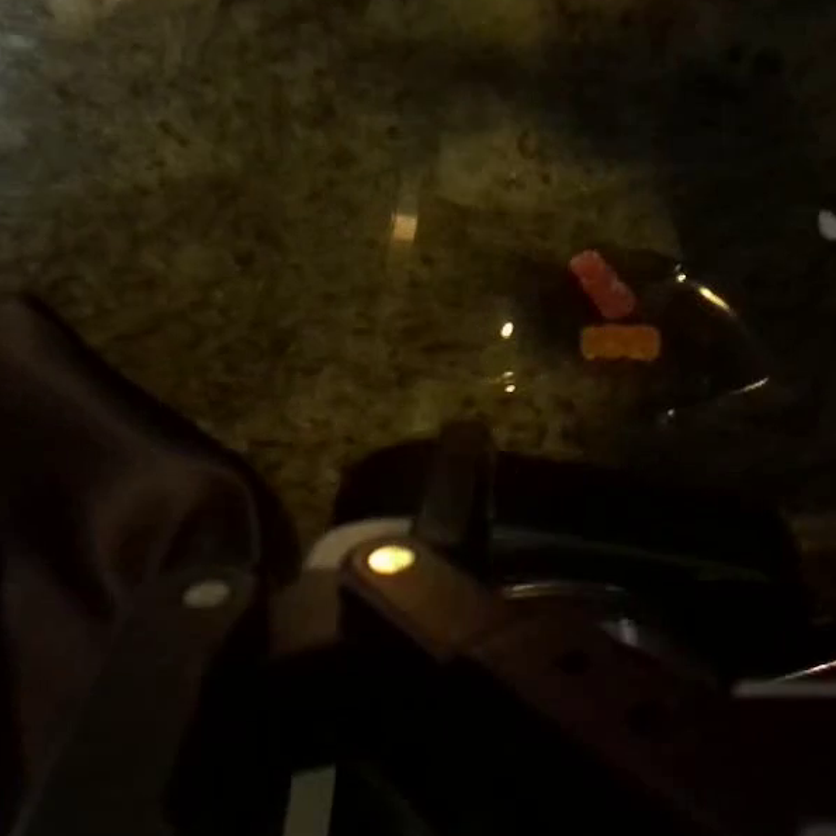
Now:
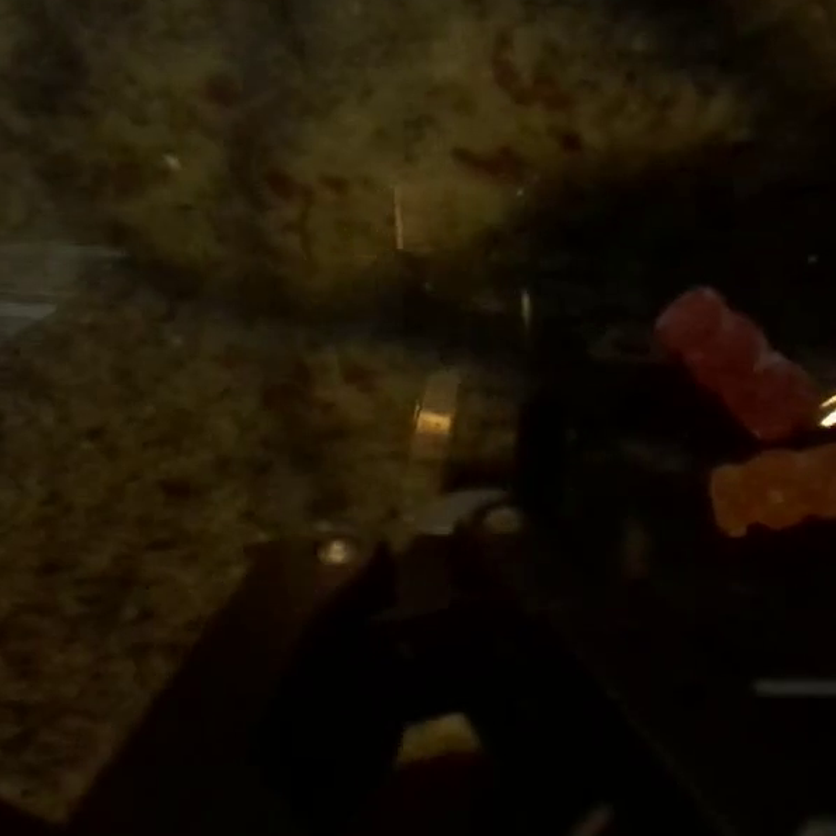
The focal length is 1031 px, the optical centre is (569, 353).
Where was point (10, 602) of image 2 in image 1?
[235, 335]
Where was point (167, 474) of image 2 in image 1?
[327, 289]
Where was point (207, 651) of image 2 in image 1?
on the gripper
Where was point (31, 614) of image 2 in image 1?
[243, 343]
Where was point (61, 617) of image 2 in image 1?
[258, 346]
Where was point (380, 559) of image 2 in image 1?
on the gripper
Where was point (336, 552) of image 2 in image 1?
on the gripper
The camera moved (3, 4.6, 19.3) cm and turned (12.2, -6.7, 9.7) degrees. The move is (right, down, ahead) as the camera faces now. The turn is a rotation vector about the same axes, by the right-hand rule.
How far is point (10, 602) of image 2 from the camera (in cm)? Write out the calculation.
Same point in image 1: (235, 335)
Lens distortion: small
Corrected for the turn = (235, 335) rotated by (-12.2, 6.7, -9.7) degrees = (378, 600)
Shift in x = 378 - 10 = 368 px
Pixels from centre = 378 - 569 = -191 px
Depth = (focal length * move right - pixels from centre * move ahead) / shift = (1031 * 3 - (-191) * 19.3) / 368 = (3093 - (-3686.3)) / 368 = 6779.3 / 368 = 18.4 cm
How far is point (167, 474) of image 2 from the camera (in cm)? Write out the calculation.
Same point in image 1: (327, 289)
Lens distortion: small
Corrected for the turn = (327, 289) rotated by (-12.2, 6.7, -9.7) degrees = (460, 540)
Shift in x = 460 - 167 = 293 px
Pixels from centre = 460 - 569 = -109 px
Depth = (focal length * move right - pixels from centre * move ahead) / shift = (1031 * 3 - (-109) * 19.3) / 293 = (3093 - (-2103.7)) / 293 = 5196.7 / 293 = 17.7 cm
